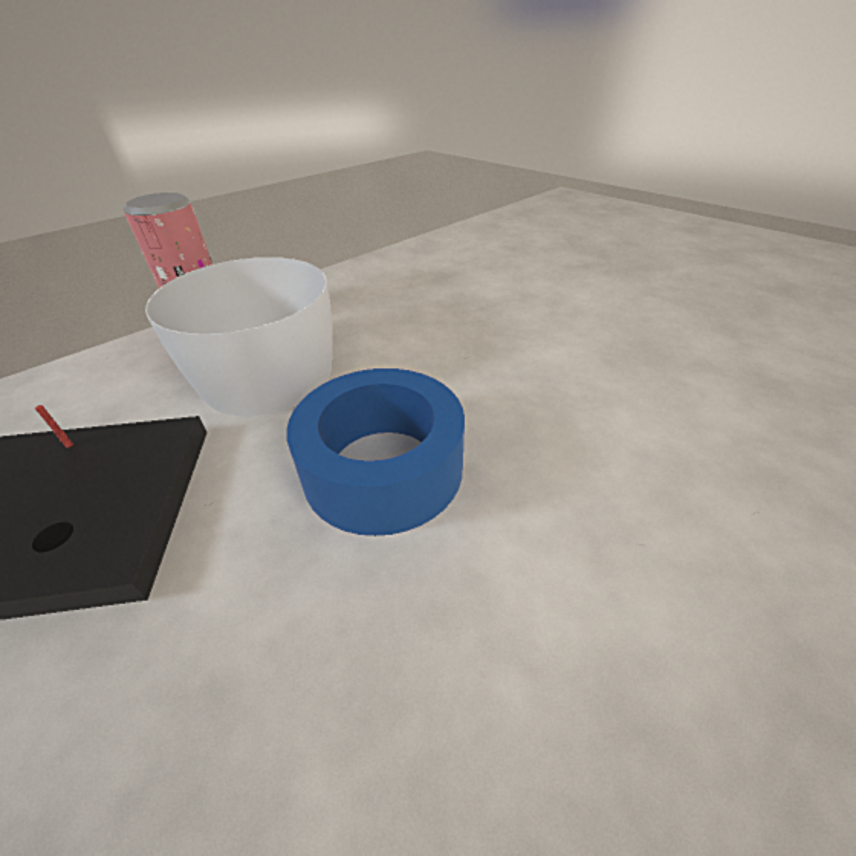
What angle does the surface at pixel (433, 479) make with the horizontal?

approximately 90 degrees

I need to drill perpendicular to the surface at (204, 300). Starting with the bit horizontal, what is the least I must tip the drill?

approximately 5 degrees

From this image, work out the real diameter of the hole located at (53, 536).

approximately 2 centimetres

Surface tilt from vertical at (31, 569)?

approximately 90 degrees

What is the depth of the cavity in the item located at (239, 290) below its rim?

approximately 8 centimetres

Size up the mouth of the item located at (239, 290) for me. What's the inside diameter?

approximately 14 centimetres

